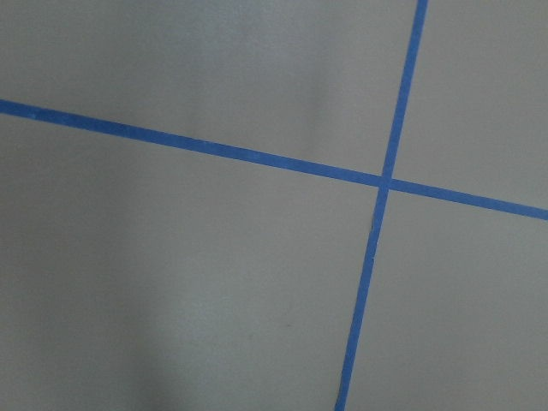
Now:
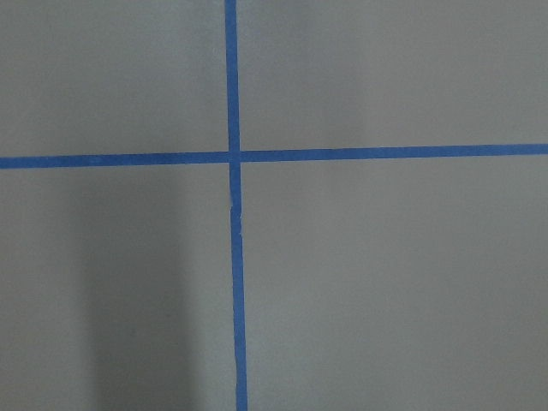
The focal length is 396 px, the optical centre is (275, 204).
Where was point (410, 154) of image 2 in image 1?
[531, 214]
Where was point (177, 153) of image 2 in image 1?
[334, 167]
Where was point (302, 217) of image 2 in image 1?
[430, 253]
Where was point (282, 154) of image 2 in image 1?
[427, 190]
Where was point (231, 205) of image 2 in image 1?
[371, 228]
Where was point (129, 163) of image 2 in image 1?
[286, 167]
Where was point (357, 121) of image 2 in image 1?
[497, 173]
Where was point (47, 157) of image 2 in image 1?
[206, 142]
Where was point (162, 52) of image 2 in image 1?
[343, 63]
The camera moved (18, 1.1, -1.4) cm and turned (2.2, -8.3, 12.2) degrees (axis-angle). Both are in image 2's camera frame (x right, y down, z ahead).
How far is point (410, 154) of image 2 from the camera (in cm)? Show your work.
Match in image 1: (531, 214)
Lens distortion: small
Corrected for the turn = (531, 214) rotated by (-2.2, 8.3, -12.2) degrees = (618, 164)
Disparity in x = 618 - 410 = 208 px
Pixels from centre = 618 - 275 = 343 px
Depth = (focal length × move right - pixels from centre × move ahead) / disparity = (396 × 18 - 343 × (-1.4)) / 208 = (7128 - (-480.2)) / 208 = 7608.2 / 208 = 36.6 cm
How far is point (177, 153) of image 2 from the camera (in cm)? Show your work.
Match in image 1: (334, 167)
Lens distortion: small
Corrected for the turn = (334, 167) rotated by (-2.2, 8.3, -12.2) degrees = (386, 163)
Disparity in x = 386 - 177 = 209 px
Pixels from centre = 386 - 275 = 111 px
Depth = (focal length × move right - pixels from centre × move ahead) / disparity = (396 × 18 - 111 × (-1.4)) / 209 = (7128 - (-155.4)) / 209 = 7283.4 / 209 = 34.8 cm
